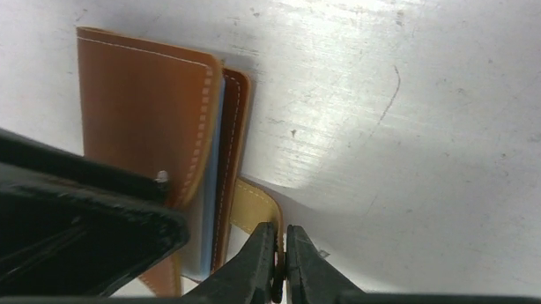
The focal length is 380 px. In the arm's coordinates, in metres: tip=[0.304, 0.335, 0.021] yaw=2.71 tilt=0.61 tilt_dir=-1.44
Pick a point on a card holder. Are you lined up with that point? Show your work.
Card holder: at (151, 82)
Going straight down, the gripper lands at: (289, 219)
Gap right in the image: about -0.051 m
Gap up in the image: about 0.056 m
Image right, in the arm's axes = (cos(yaw), sin(yaw)) = (cos(2.71), sin(2.71)) = (-0.908, 0.418)
Image up, in the arm's axes = (-sin(yaw), cos(yaw)) = (-0.418, -0.908)
Move = gap right * image right + gap up * image up = -0.051 * (-0.908, 0.418) + 0.056 * (-0.418, -0.908) = (0.023, -0.072) m
Target = tip + move = (0.304, 0.335) + (0.023, -0.072) = (0.327, 0.263) m
Distance to move = sqrt(0.023^2 + (-0.072)^2) = 0.076 m
Lined up (within 0.02 m)? 0.076 >= 0.02, so no
